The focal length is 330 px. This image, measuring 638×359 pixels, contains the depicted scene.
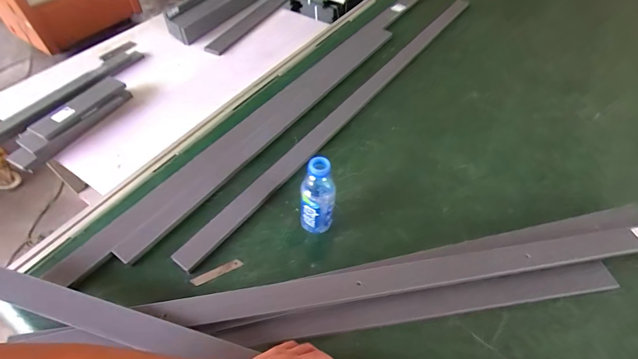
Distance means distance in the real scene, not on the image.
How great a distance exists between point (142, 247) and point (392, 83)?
894 millimetres

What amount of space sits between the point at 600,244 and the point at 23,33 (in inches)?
115.59

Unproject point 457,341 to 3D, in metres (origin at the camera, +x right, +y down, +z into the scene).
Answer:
(0.259, 0.302, 0.609)

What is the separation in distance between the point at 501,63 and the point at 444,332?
1.064m

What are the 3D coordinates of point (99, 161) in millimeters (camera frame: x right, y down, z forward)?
(-661, -53, 985)

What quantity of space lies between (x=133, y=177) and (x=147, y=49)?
2.719 ft

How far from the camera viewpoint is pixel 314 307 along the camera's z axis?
0.611 m

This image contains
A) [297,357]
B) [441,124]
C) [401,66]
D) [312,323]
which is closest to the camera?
[297,357]

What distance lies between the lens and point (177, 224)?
2.406 feet

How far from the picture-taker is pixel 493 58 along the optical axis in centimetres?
127.7

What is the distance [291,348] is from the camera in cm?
51.9

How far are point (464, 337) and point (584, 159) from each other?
0.667m

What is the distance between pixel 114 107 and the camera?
1130 millimetres

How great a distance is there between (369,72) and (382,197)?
50.9 cm

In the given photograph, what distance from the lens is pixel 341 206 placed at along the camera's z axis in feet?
2.581

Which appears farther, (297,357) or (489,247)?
(489,247)

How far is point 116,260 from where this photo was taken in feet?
2.217

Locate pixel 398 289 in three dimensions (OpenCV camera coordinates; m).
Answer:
(0.150, 0.208, 0.619)

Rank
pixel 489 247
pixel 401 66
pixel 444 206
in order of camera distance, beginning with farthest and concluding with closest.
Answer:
pixel 401 66
pixel 444 206
pixel 489 247

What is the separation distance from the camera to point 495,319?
624mm

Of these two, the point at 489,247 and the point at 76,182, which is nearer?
the point at 489,247

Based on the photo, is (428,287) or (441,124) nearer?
(428,287)

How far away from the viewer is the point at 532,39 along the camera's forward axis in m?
1.408
